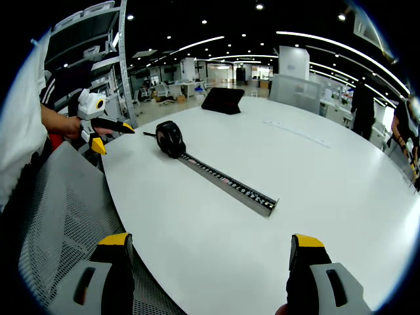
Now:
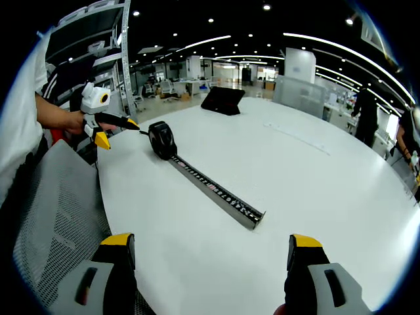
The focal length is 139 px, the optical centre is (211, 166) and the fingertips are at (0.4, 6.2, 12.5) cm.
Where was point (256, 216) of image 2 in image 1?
[271, 203]
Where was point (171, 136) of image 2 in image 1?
[180, 135]
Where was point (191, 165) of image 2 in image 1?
[202, 161]
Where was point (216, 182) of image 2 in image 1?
[229, 176]
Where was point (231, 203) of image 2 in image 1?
[246, 194]
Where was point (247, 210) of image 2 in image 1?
[261, 199]
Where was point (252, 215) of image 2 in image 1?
[267, 203]
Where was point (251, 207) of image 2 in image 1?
[264, 196]
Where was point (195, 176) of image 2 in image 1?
[208, 172]
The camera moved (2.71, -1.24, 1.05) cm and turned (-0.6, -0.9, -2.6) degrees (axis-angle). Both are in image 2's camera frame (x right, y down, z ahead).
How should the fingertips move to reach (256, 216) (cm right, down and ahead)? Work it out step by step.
In image 1: (271, 203)
Lens distortion: too large to triangulate
Depth by eye ≈ 19.0 cm
Right of the camera ≈ 6.6 cm
Down from the camera ≈ 7.3 cm
Offset = (right, down, depth) - fingertips = (6.6, 7.3, 19.0) - (0.4, 6.2, 12.5) = (6.2, 1.1, 6.5) cm
Would closing now pinch that exact spot? no
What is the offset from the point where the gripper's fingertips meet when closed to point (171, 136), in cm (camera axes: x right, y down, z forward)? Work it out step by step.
In image 1: (180, 135)
Lens distortion: small
Without the rotation = (180, 135) rotated by (0.6, 0.9, 2.6) degrees = (184, 132)
Parallax in x = 184 - 171 = 13 px
Pixels from centre = 184 - 211 = -27 px
Depth = (focal length * move right - pixels from centre * move ahead) / parallax = (139 * 2.71 - (-27) * 1.05) / 13 = (376.69 - (-28.35)) / 13 = 405.04 / 13 = 31.2 cm
Right of the camera ≈ -9.5 cm
Down from the camera ≈ -7.0 cm
Offset = (right, down, depth) - fingertips = (-9.5, -7.0, 31.2) - (0.4, 6.2, 12.5) = (-9.9, -13.2, 18.7) cm
Would closing now pinch that exact spot? no
